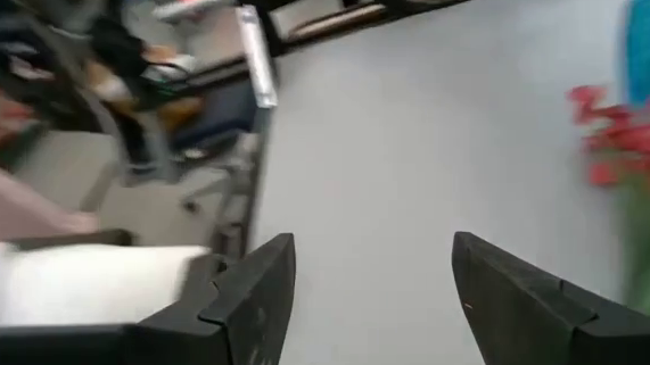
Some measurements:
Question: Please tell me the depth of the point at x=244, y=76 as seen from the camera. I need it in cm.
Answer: Close to 64.4 centimetres.

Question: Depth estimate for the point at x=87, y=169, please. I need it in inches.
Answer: It's roughly 93.9 inches from the lens.

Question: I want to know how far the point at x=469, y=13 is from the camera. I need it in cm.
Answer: The camera is 56.0 centimetres from the point at x=469, y=13.

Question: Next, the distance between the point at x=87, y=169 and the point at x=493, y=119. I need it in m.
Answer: approx 2.631 metres

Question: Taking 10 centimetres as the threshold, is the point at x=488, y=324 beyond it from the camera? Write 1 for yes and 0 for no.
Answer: 0

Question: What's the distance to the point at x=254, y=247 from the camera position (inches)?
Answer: 13.5 inches, roughly.

